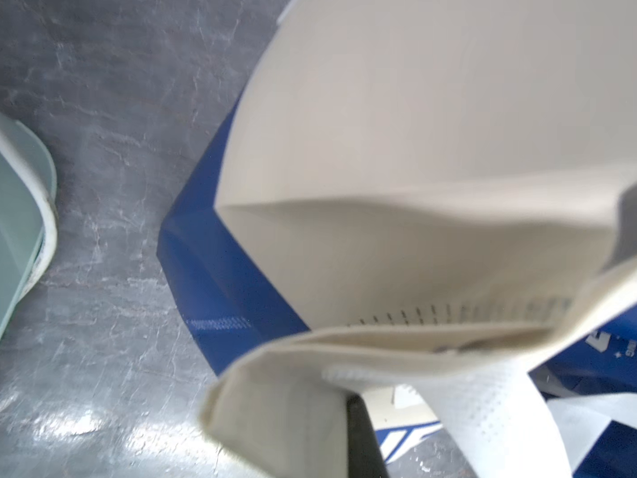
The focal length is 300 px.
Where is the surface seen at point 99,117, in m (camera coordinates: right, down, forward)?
(-0.164, -0.086, 0.242)

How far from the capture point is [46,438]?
228 mm

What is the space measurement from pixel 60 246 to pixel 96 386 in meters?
0.10

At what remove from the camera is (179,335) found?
10.14 inches

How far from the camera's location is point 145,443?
0.813ft

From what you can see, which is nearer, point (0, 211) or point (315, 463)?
point (315, 463)

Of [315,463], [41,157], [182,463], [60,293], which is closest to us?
[315,463]

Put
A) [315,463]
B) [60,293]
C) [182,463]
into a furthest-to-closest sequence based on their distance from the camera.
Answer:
[182,463], [60,293], [315,463]

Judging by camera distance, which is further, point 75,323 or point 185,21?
point 185,21

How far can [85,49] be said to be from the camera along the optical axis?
240 millimetres

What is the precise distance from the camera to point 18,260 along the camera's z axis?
204mm

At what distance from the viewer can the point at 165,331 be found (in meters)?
0.25

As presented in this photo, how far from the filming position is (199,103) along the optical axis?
0.27 m

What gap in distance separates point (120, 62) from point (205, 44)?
0.219 ft

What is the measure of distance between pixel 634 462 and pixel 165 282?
0.48 m

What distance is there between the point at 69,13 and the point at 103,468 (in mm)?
317

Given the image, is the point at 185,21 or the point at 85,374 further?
the point at 185,21

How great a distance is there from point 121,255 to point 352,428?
23.5 cm

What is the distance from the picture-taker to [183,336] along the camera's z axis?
259 millimetres

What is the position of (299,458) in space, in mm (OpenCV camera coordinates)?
(-4, 43, 64)

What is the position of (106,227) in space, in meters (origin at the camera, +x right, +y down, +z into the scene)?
(-0.159, -0.008, 0.242)

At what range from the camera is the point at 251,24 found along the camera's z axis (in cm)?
28.4

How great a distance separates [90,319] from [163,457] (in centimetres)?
11.8
